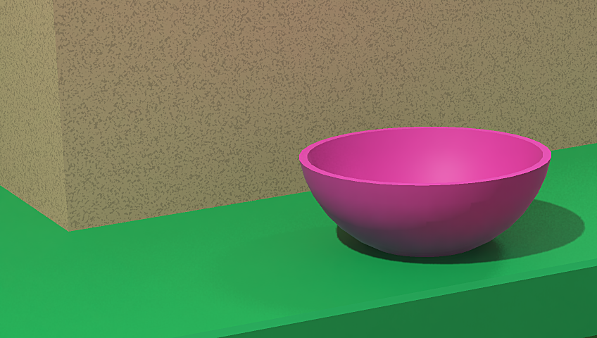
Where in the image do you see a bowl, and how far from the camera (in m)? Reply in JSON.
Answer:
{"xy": [425, 205], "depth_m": 0.512}

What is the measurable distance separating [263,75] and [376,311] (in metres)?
0.151

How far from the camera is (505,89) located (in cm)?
67.4

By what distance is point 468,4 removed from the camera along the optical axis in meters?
0.656

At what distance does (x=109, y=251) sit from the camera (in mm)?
560

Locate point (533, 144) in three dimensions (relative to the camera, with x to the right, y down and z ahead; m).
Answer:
(0.088, -0.009, 0.562)

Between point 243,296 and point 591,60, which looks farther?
point 591,60

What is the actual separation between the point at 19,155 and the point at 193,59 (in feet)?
0.297

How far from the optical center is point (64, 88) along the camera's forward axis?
22.61 inches

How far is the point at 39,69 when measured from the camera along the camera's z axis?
0.591 metres

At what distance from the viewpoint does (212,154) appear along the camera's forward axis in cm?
61.0

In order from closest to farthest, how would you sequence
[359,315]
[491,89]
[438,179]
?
[359,315] → [438,179] → [491,89]

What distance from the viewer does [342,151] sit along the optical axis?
1.912 feet

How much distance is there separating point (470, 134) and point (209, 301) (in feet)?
0.471

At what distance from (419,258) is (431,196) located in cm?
3.8

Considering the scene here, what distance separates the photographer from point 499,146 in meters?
0.580

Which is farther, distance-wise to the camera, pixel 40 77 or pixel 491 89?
pixel 491 89

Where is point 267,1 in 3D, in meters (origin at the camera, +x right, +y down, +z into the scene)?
(-0.013, -0.068, 0.608)
